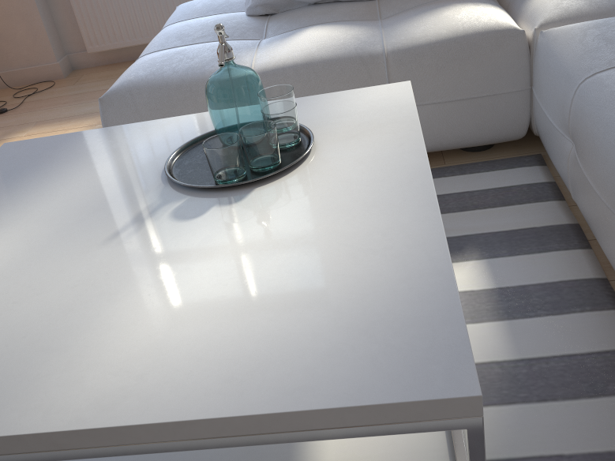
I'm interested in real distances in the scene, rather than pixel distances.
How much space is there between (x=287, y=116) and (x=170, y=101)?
0.84 meters

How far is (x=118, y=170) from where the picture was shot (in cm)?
157

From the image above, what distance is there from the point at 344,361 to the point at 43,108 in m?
3.20

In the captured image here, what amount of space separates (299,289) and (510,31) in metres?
1.36

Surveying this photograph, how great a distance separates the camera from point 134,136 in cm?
174

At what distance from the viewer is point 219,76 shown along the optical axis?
58.6 inches

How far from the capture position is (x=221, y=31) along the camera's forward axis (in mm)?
1461

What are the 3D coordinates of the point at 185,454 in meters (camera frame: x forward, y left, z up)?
(1.39, 0.24, -0.45)

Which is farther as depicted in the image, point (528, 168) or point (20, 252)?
point (528, 168)

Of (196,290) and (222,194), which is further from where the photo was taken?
(222,194)

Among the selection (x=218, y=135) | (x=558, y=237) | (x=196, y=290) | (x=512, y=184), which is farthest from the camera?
(x=512, y=184)

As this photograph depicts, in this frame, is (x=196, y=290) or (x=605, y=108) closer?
(x=196, y=290)

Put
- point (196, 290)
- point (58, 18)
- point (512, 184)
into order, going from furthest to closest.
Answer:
point (58, 18) > point (512, 184) > point (196, 290)

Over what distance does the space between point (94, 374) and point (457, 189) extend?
1.42 m

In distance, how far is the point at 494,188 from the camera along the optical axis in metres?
2.09

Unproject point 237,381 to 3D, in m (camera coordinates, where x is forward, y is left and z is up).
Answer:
(0.90, 0.09, -0.19)

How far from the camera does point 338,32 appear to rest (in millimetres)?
2268

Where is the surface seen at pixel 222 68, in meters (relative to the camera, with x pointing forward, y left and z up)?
(1.50, 0.18, 0.35)

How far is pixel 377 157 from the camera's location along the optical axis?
139 cm

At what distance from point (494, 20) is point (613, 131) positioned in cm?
78

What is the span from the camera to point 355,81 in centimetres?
213

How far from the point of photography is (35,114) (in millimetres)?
3574

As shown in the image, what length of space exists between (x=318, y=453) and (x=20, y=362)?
591mm
